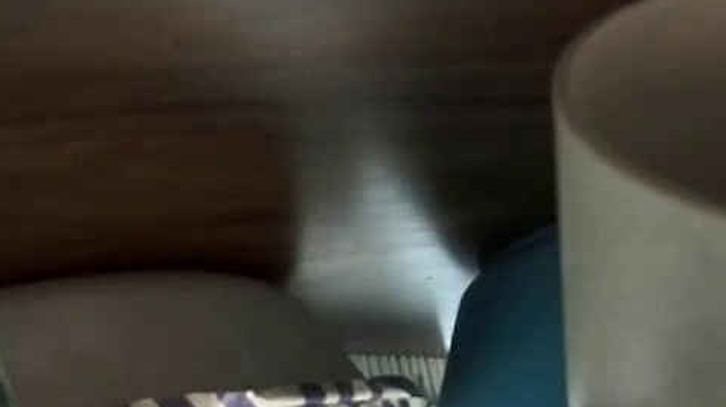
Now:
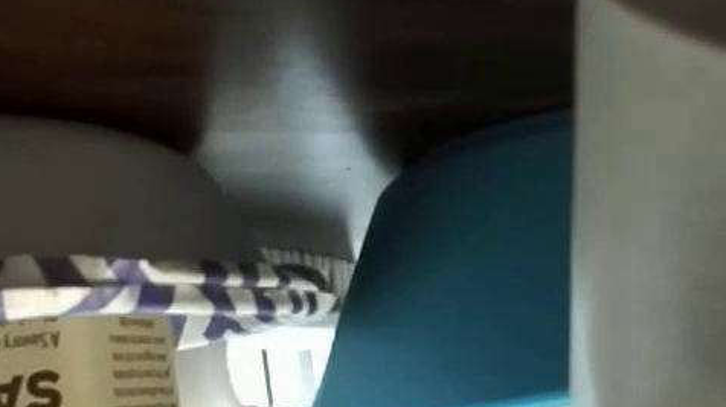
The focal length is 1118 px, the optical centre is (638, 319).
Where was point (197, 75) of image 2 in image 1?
[286, 217]
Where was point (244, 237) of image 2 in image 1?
[339, 356]
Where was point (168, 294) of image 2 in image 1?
out of view
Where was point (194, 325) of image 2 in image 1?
out of view
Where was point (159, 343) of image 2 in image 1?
out of view
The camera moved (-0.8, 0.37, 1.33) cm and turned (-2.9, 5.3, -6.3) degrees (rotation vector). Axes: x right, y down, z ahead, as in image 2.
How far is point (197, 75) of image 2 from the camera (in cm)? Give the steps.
Same point in image 1: (286, 217)
Lens distortion: small
Corrected for the turn = (286, 217) rotated by (2.9, -5.3, 6.3) degrees = (183, 110)
Parallax in y = 110 - 75 = 35 px
Pixels from centre = 110 - 319 = -209 px
Depth = (focal length * move down - pixels from centre * move ahead) / parallax = (1118 * 0.37 - (-209) * 1.33) / 35 = (413.66 - (-277.97)) / 35 = 691.63 / 35 = 19.8 cm
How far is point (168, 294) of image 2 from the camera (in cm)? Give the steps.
Same point in image 1: out of view, so can't triangulate
Estimated depth ~ 18.7 cm
